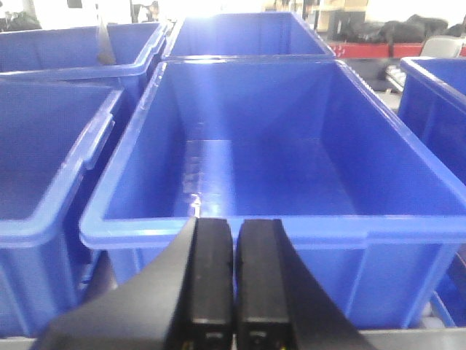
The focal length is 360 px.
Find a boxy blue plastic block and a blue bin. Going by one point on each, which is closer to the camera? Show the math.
Boxy blue plastic block: pixel (290, 141), depth ≈ 75.0 cm
Blue bin: pixel (277, 34), depth ≈ 107.8 cm
Comparison: 75.0 < 107.8
Answer: boxy blue plastic block
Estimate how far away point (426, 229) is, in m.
0.31
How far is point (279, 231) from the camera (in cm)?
11.6
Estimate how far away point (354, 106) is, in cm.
58.5
